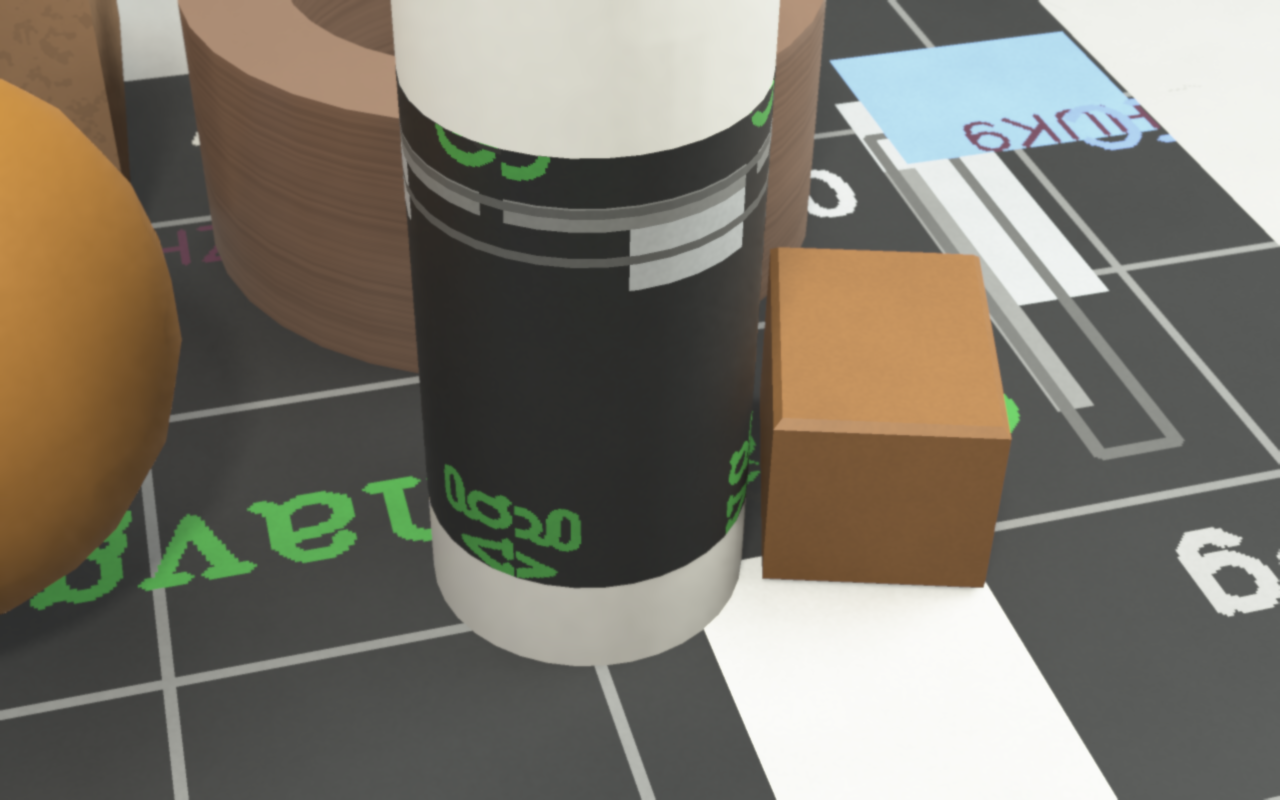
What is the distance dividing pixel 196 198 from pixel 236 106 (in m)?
0.057

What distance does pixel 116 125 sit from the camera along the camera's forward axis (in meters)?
0.326

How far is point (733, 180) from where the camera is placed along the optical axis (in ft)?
0.696

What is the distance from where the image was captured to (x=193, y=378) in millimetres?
300

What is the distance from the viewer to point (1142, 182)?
0.352 m

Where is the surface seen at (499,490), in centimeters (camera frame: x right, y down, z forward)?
(-1.8, 1.2, 23.5)

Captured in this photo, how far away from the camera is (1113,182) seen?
352mm

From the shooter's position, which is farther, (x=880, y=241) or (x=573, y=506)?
(x=880, y=241)

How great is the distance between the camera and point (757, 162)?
21.6 cm

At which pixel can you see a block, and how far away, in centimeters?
(879, 419), 24.7 centimeters

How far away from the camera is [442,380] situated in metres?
0.231

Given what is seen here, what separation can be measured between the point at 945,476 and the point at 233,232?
133mm

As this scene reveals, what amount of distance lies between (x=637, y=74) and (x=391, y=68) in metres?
0.098

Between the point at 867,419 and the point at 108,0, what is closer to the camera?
the point at 867,419

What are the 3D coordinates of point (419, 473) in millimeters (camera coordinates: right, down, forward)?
(-34, 11, 282)

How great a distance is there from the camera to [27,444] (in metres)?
0.219

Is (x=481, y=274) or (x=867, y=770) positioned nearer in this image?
(x=481, y=274)

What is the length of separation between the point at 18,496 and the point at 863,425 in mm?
108
